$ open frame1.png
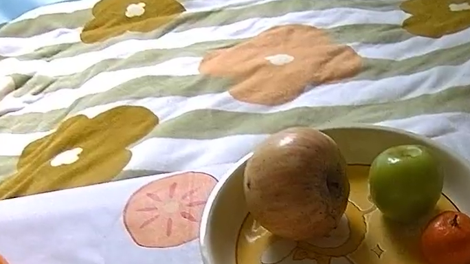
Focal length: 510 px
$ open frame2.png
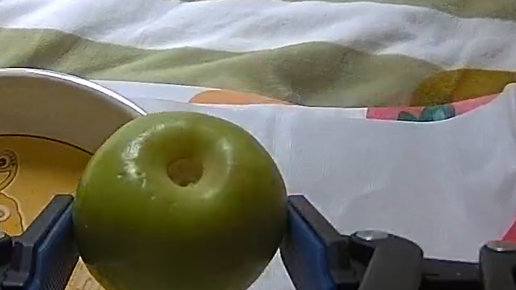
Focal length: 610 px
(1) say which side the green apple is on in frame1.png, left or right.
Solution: Right
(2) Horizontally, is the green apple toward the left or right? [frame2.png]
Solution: Left
